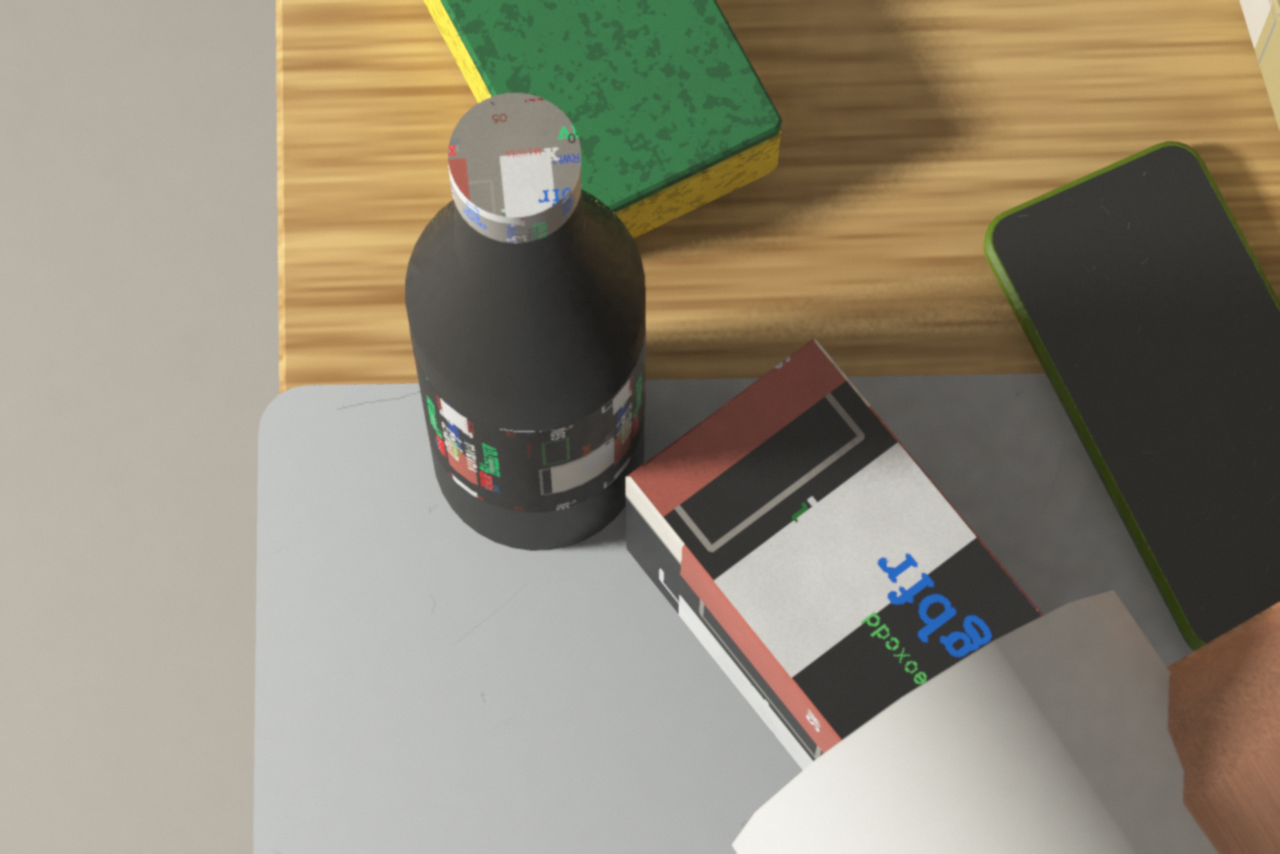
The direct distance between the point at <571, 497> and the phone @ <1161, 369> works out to 7.0 in.
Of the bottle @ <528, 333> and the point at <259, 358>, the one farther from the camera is the point at <259, 358>.
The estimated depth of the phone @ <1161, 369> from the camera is 42.9 in.
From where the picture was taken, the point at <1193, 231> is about 43.4 in away.
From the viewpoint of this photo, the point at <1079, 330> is 43.0 in away.
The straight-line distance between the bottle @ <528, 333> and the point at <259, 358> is 43.3 in.
